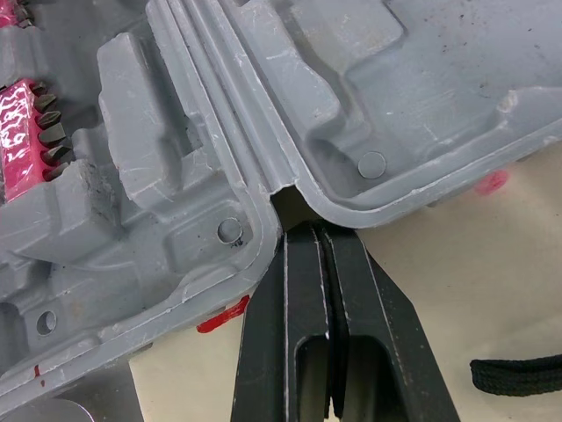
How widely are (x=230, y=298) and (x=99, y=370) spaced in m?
0.042

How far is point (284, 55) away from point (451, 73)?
5.0cm

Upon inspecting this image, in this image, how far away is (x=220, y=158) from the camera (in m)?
0.092

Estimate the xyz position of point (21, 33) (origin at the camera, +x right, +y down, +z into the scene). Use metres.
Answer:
(-0.106, -0.072, 0.140)

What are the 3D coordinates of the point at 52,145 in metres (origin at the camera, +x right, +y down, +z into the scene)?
(-0.083, -0.024, 0.124)

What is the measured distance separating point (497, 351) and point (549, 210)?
1.60 inches

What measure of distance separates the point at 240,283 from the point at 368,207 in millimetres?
34

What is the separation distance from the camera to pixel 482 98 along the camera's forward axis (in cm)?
9.7

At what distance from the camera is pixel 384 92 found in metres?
0.105

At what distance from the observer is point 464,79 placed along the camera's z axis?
0.328 feet

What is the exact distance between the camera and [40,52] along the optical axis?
5.51 inches

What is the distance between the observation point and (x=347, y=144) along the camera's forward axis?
3.97 inches

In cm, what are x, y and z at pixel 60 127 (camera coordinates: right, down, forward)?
(-8.1, -3.0, 12.4)

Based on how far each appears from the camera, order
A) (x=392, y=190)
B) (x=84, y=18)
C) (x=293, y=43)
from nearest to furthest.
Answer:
1. (x=392, y=190)
2. (x=293, y=43)
3. (x=84, y=18)

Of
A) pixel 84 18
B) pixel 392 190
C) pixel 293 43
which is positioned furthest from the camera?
pixel 84 18

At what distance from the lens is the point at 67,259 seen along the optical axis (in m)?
0.115

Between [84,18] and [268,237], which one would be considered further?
[84,18]

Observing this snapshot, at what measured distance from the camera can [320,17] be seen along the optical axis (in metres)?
0.112

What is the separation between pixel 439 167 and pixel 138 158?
0.278ft

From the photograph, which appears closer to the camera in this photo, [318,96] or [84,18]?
[318,96]

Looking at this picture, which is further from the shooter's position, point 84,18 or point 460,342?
point 84,18

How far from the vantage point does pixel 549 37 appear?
0.312ft

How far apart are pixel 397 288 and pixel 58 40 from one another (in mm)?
169
